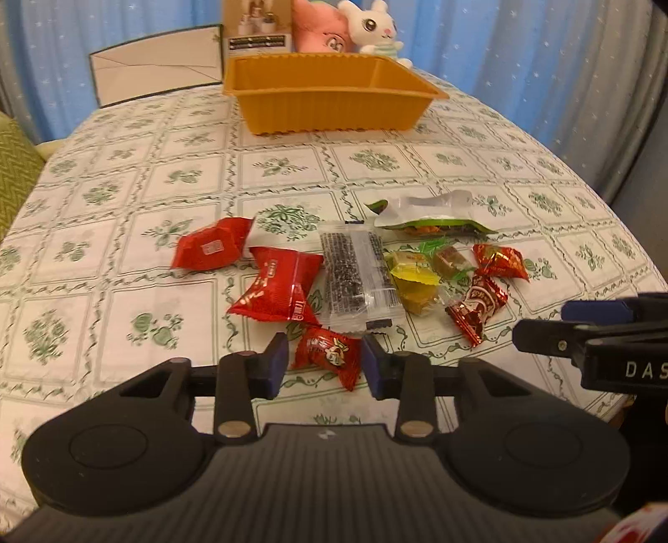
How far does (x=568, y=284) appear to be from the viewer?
0.219m

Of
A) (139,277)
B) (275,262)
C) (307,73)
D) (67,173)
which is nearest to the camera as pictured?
(275,262)

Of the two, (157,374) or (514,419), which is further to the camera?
(157,374)

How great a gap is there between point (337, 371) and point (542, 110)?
119.9cm

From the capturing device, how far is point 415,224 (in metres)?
0.224

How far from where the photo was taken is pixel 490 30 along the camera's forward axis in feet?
2.120

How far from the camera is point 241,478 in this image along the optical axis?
0.045m

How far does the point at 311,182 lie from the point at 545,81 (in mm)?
1044

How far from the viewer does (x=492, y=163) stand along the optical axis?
0.355m

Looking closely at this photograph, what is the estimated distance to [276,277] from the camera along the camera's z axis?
17.2cm

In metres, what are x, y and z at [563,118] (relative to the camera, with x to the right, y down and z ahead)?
(0.896, -0.549, 0.823)

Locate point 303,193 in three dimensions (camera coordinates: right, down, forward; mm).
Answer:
(-20, -64, 275)

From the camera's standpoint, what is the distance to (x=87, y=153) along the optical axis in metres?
0.323

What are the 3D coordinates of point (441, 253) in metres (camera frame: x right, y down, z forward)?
(0.083, -0.008, 0.214)

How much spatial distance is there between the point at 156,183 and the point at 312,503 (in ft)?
1.043

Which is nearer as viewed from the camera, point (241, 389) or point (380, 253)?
point (241, 389)

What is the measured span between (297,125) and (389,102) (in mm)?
113

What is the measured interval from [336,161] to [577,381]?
0.301 meters

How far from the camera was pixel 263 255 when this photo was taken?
0.185 metres

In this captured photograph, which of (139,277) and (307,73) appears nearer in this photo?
(139,277)

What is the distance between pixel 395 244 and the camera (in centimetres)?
23.4

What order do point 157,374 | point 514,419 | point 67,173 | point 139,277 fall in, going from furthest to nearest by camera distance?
point 67,173 > point 139,277 > point 157,374 > point 514,419

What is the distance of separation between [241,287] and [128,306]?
0.272 ft
